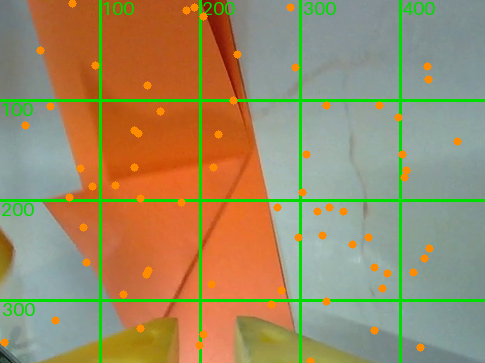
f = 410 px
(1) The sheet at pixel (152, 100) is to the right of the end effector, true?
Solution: No
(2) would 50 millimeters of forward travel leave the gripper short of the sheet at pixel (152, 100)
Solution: Yes
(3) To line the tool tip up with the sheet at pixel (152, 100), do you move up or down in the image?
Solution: up
